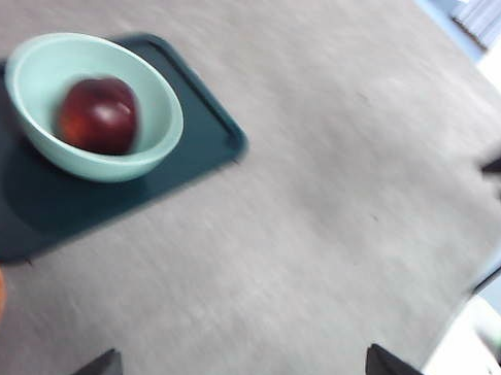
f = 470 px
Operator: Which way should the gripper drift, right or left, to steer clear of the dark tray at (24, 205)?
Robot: right
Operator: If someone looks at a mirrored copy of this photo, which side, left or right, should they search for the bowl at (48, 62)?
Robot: right
